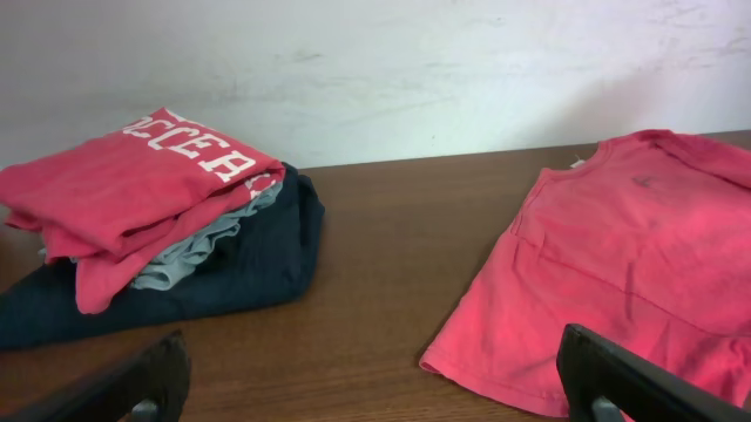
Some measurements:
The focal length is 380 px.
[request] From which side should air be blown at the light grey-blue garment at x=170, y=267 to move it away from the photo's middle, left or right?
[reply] right
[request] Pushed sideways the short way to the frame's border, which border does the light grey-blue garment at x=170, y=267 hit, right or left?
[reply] left
